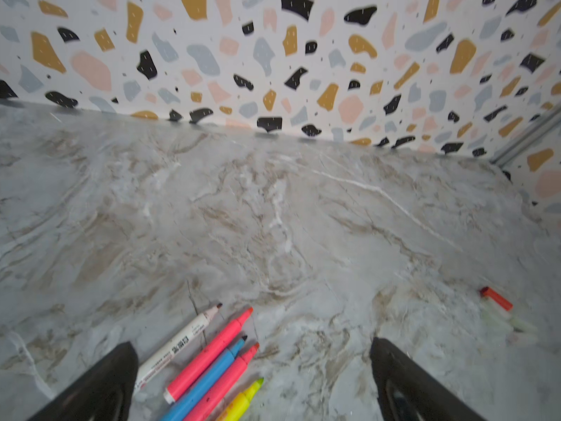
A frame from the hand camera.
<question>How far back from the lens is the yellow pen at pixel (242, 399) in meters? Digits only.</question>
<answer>0.23</answer>
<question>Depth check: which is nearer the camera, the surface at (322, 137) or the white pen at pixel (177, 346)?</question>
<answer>white pen at pixel (177, 346)</answer>
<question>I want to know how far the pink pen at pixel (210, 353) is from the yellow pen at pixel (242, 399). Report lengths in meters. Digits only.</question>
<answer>0.05</answer>
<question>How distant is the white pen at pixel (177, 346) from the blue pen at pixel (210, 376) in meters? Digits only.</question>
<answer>0.05</answer>
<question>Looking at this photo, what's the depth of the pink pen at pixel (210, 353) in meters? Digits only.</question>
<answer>0.24</answer>
